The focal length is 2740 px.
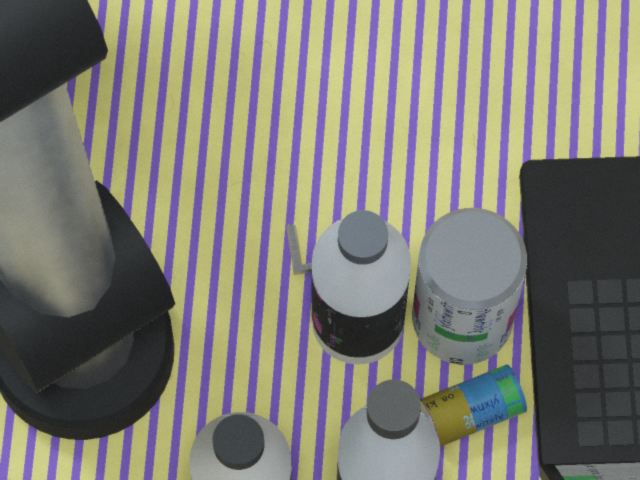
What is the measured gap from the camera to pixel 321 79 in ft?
6.026

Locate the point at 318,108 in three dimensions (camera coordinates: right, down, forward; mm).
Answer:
(-1, -88, 1830)

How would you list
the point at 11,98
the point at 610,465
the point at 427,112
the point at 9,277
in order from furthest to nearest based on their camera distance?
the point at 427,112
the point at 610,465
the point at 9,277
the point at 11,98

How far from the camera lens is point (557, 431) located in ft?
5.717

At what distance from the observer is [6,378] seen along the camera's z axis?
5.671 ft

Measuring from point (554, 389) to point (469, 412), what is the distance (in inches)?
2.47

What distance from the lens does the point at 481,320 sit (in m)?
1.680

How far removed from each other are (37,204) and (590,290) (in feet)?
1.474

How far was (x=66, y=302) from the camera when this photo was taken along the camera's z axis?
1.584m

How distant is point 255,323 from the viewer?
177.8 centimetres

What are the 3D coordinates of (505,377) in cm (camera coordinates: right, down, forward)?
(11.8, 8.7, 173.3)

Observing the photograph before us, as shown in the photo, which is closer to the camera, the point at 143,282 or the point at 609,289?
the point at 143,282

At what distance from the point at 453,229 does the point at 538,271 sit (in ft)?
0.415

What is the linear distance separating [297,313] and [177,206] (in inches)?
4.28

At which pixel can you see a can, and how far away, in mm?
[468,285], 1659 mm

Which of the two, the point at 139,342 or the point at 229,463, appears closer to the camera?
the point at 229,463

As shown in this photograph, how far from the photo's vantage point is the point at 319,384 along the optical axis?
5.790ft

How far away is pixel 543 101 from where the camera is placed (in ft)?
6.011
